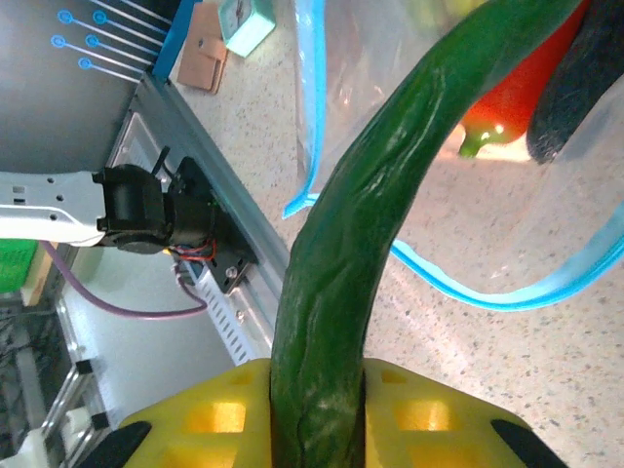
[request] Trimming the picture from its right side, which would disappear sooner: the chili at (517, 97) or the long dark-green cucumber at (371, 214)?
[reply] the chili
[request] If a sheet were pulled sideways across the picture so it covered the long dark-green cucumber at (371, 214) before the chili at (517, 97), which side would it come from, right or left?
[reply] left
[request] Suppose a cable pulls the long dark-green cucumber at (371, 214) and the chili at (517, 97) toward the lens at the same speed. Does the chili at (517, 97) arrive first?
[reply] no
